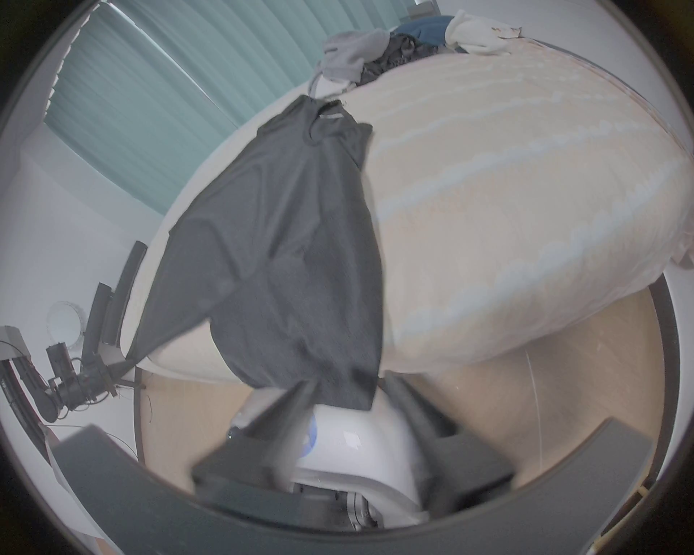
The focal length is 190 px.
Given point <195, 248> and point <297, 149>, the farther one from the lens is point <195, 248>.
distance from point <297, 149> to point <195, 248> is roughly 260 millimetres
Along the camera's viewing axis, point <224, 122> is 1113 millimetres out.
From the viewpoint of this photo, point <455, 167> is 109 millimetres away.
